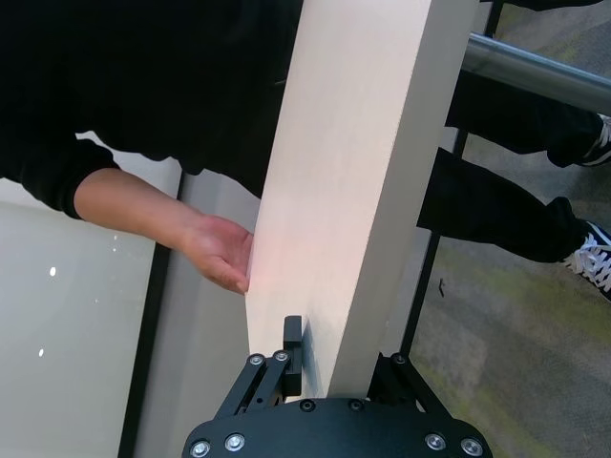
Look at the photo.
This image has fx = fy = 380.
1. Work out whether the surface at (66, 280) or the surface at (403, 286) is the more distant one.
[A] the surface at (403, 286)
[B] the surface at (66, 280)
A
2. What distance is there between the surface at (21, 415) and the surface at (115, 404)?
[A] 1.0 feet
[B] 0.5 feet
A
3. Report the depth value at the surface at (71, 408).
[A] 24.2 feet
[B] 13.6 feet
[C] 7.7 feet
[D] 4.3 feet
D
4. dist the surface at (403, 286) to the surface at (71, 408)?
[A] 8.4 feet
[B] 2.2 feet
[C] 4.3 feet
C
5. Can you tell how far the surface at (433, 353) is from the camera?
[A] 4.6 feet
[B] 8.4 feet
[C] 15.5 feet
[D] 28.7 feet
A
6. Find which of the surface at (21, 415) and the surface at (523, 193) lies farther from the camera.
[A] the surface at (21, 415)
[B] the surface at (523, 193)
A
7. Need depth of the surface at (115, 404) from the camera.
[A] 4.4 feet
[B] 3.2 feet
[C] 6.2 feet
A
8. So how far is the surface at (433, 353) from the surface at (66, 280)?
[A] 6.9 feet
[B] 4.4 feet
B
